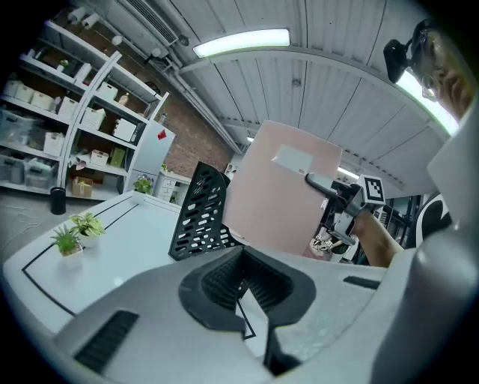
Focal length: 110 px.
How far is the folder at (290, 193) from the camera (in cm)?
26.9
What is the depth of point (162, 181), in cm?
212.1
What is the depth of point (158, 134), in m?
1.58
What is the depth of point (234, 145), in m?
4.29
